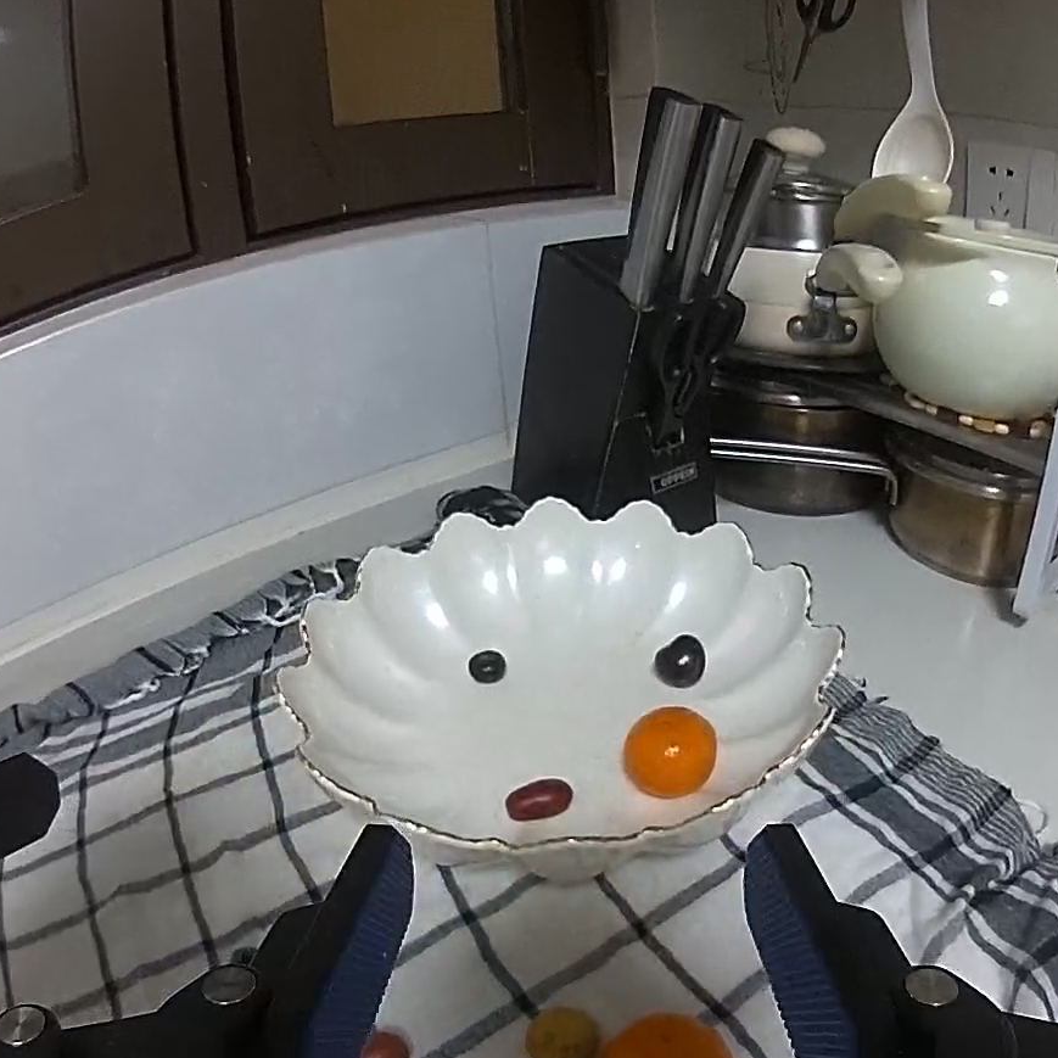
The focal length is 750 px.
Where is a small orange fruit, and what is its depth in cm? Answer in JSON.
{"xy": [672, 743], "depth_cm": 34.3}
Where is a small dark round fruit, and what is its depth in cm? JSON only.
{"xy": [678, 665], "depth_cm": 41.8}
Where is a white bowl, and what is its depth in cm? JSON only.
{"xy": [577, 599], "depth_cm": 47.6}
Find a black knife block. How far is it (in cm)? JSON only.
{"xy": [591, 391], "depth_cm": 47.8}
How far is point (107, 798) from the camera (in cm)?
37.9
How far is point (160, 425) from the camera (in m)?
0.452
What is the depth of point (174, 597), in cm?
49.7
